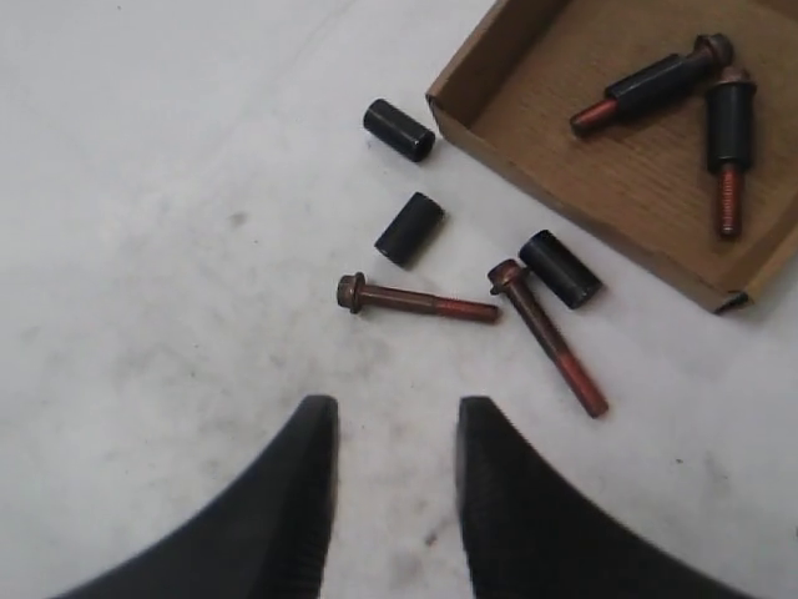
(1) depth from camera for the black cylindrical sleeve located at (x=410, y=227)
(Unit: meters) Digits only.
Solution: 0.281
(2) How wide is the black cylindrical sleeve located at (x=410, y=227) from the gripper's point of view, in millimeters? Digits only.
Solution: 19
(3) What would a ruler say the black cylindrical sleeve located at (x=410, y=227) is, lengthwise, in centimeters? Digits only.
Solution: 3.3
